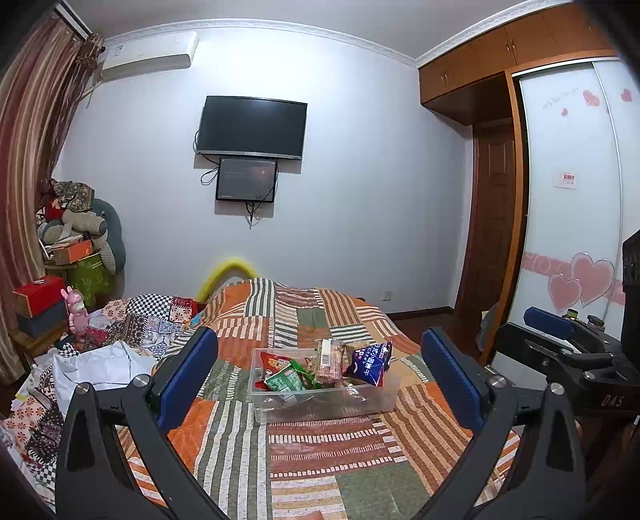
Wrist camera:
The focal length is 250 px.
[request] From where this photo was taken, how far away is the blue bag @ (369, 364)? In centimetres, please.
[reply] 39.0 centimetres
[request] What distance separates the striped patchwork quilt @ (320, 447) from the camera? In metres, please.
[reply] 0.293 metres
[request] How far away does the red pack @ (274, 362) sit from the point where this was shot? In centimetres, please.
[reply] 44.8 centimetres
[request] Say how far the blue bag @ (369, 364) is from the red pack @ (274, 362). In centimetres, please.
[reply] 18.6 centimetres
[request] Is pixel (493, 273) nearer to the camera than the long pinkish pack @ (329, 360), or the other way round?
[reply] the long pinkish pack @ (329, 360)
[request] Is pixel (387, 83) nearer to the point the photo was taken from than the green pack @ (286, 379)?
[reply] no
